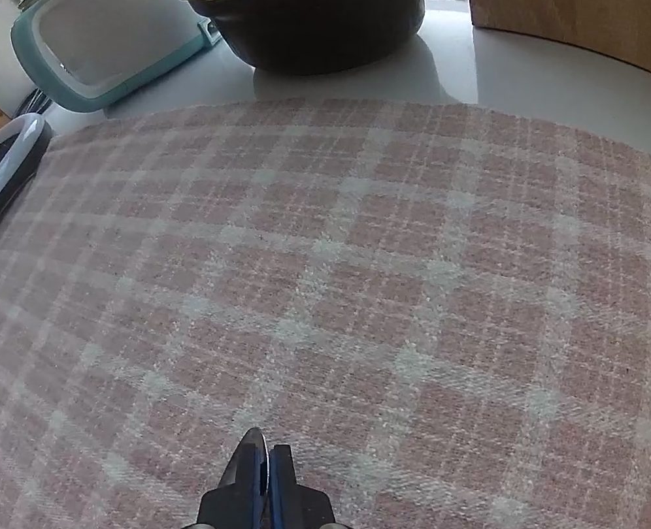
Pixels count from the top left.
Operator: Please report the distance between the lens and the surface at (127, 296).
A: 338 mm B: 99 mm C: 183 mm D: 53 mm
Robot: C
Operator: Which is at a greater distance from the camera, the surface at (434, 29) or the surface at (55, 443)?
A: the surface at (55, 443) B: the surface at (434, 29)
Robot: B
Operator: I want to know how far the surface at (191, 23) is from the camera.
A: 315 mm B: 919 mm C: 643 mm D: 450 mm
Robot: A
